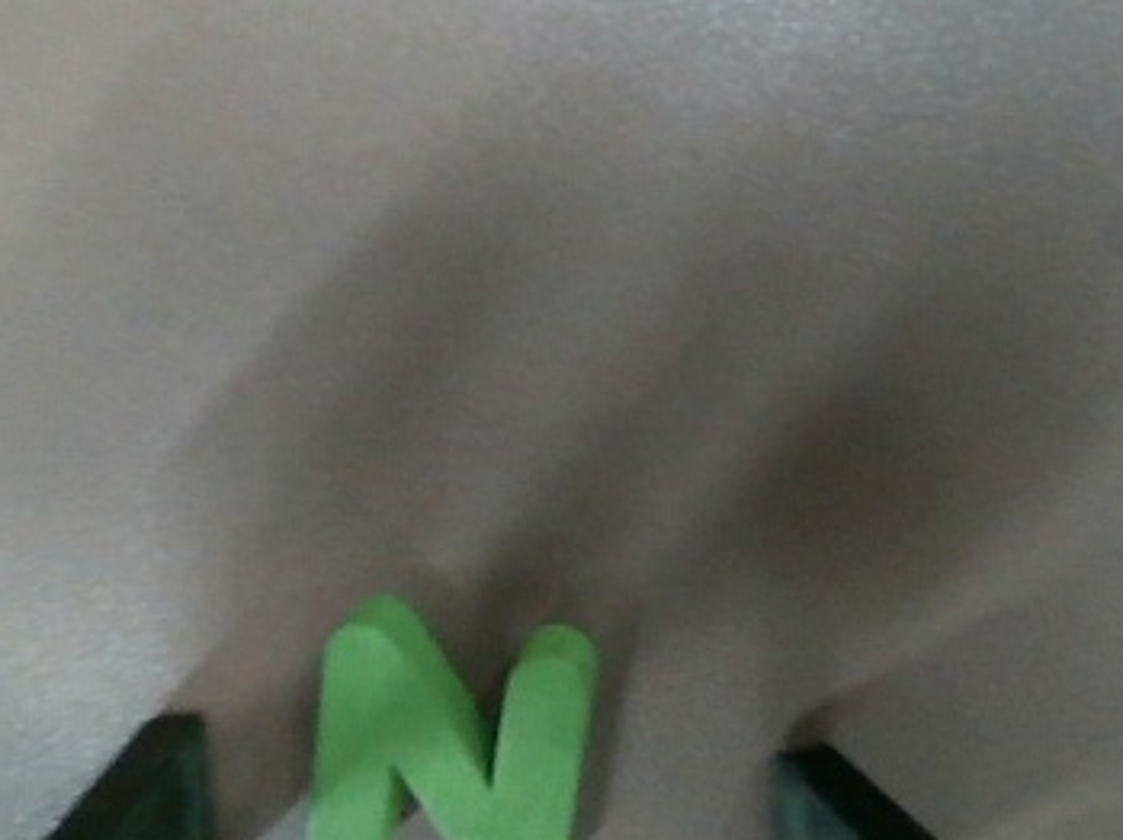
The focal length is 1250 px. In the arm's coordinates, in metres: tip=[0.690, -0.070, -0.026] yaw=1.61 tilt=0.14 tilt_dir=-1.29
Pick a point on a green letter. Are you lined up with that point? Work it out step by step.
Green letter: pixel (402, 726)
Going straight down, the gripper lands at: (502, 748)
Offset right in the image ≈ -0.005 m
Offset up in the image ≈ 0.016 m
Image right, in the arm's axes = (cos(yaw), sin(yaw)) = (cos(1.61), sin(1.61)) = (-0.039, 0.999)
Image up, in the arm's axes = (-sin(yaw), cos(yaw)) = (-0.999, -0.039)
Move = offset right · image right + offset up · image up = -0.005 · (-0.039, 0.999) + 0.016 · (-0.999, -0.039) = (-0.016, -0.006) m
Target = tip + move = (0.690, -0.070) + (-0.016, -0.006) = (0.674, -0.076) m
Length of the move = √((-0.016)² + (-0.006)²) = 0.017 m
Lined up (within 0.02 m)? 0.017 < 0.02, so yes
